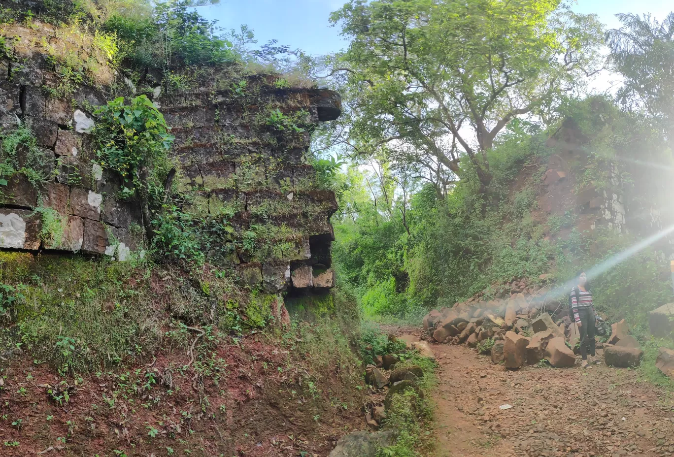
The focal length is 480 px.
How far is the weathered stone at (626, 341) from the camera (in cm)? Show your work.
Edges: (614, 344), (639, 346)
Physical size ≈ 37.9 cm
Apparent size = √((639 − 614)² + (346 − 344)²) = 25 px
Depth = focal length × physical size / apparent size = 480 × 37.9 / 25 = 727.7 cm
